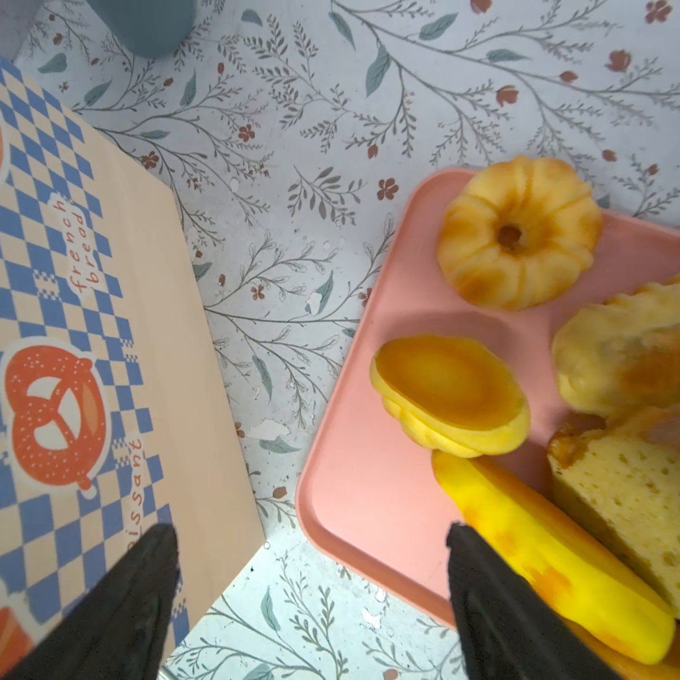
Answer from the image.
A hand reaching in from which edge of the photo is more likely to knock the yellow long loaf, left or right?
[A] right
[B] left
[A] right
Splitting the photo into two halves along a vertical line through the gripper, is the yellow long loaf missing from the right or left part?
[A] left
[B] right
[A] left
